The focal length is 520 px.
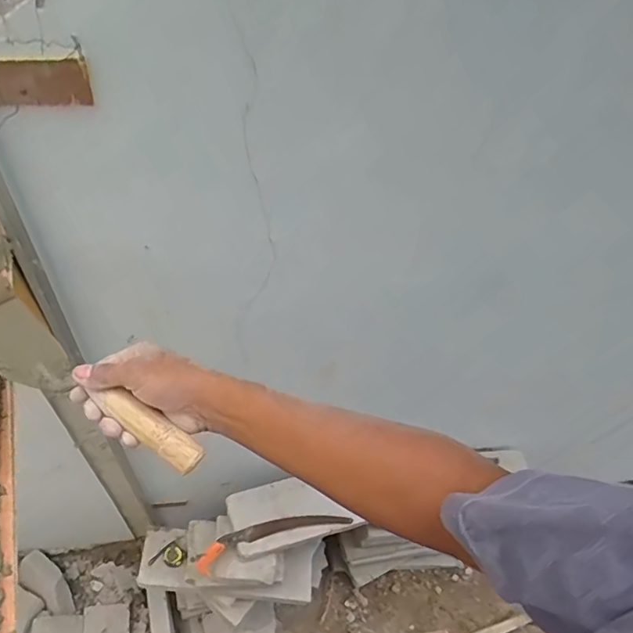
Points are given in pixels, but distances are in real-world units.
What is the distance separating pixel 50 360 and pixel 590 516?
17.83 inches

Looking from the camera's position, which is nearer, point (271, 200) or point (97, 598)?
point (271, 200)

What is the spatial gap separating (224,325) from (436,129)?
49.4 centimetres

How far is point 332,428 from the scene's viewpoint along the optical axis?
421 mm

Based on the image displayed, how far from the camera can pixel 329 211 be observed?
32.56 inches

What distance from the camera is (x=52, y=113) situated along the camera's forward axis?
589 millimetres

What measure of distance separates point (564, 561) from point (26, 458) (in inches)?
90.76

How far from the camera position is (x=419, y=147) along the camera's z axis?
2.442ft

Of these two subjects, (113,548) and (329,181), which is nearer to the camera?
(329,181)

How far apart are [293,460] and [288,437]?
0.022 metres

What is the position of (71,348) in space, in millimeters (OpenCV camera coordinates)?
(-438, 59, 880)

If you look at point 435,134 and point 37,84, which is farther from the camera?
point 435,134

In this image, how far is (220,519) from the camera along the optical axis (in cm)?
162.8

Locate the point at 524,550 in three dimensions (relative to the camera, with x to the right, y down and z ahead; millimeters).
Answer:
(126, 144, 316)

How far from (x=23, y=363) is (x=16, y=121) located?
306 millimetres

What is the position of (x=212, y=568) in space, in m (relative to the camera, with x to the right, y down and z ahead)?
(-0.320, 0.777, 1.479)

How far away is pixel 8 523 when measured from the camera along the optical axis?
1.520 ft

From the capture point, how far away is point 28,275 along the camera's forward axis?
0.723 metres

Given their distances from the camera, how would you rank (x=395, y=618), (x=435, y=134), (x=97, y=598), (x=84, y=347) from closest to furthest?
1. (x=435, y=134)
2. (x=84, y=347)
3. (x=97, y=598)
4. (x=395, y=618)

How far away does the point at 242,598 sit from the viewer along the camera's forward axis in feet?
5.662

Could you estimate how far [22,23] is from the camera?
516mm

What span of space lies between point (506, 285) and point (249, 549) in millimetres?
1045

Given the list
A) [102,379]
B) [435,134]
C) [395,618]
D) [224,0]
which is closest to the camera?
[102,379]
